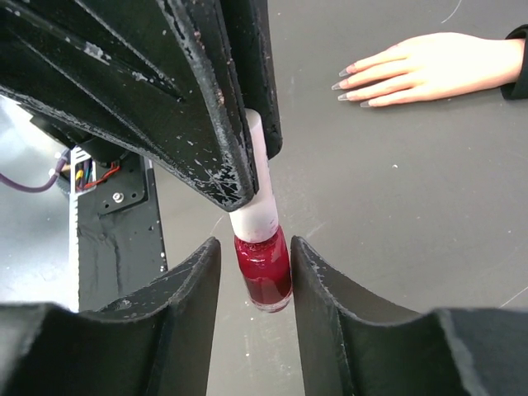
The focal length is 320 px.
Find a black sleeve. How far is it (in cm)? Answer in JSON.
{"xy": [516, 90], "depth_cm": 33.9}
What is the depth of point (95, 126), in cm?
7.8
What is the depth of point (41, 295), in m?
0.403
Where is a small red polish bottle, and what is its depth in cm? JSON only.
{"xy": [261, 247], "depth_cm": 11.2}
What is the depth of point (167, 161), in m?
0.086
